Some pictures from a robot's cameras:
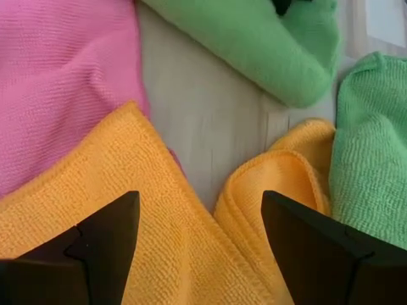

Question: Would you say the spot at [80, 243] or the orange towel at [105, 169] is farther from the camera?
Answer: The orange towel at [105, 169]

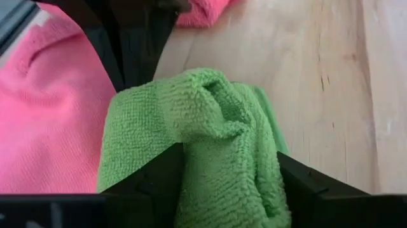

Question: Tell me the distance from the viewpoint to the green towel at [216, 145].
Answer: Roughly 9 centimeters

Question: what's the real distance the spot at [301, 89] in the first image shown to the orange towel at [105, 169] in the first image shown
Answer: Roughly 13 centimeters

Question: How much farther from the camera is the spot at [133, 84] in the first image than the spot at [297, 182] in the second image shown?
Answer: 9 centimeters

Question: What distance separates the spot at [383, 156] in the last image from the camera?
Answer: Roughly 12 centimeters

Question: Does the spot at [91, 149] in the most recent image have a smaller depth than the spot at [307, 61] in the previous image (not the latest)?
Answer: Yes

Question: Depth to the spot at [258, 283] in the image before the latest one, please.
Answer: Roughly 14 centimeters

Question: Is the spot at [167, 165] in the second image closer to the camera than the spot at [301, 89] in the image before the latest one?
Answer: Yes

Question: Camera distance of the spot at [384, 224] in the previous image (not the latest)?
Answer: Roughly 14 centimeters

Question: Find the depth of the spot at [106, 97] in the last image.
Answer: Roughly 16 centimeters

